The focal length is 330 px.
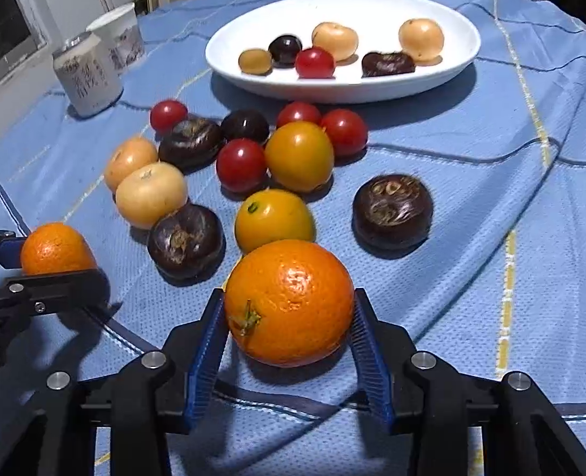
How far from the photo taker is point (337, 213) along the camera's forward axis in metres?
0.178

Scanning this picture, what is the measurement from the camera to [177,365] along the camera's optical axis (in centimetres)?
7.8

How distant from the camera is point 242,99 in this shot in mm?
258

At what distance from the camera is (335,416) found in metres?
0.118

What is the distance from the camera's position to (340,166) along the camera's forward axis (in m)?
0.197

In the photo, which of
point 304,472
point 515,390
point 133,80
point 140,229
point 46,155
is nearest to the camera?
point 515,390

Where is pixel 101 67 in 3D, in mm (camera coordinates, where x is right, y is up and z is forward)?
(-209, 180, 282)

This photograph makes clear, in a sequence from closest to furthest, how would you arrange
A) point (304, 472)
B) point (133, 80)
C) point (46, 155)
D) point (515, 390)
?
point (515, 390) < point (304, 472) < point (46, 155) < point (133, 80)

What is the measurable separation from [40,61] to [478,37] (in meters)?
1.523

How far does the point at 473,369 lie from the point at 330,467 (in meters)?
0.070

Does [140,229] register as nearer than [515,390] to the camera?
No

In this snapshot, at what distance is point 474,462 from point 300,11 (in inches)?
17.29

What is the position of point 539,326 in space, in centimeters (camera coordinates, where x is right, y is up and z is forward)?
(11.2, -4.3, 11.7)

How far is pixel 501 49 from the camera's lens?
0.869ft

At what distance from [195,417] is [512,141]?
0.232m

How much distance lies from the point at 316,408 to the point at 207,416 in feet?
0.165

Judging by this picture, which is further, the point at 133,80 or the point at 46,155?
the point at 133,80

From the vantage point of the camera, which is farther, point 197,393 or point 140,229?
point 140,229

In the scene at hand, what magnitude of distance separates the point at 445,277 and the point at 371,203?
49 millimetres

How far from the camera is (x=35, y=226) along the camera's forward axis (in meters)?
0.217

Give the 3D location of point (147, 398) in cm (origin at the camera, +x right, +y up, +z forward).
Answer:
(-3.3, -3.7, 6.4)

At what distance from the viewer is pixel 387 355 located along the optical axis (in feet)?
0.270

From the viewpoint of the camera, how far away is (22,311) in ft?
0.336
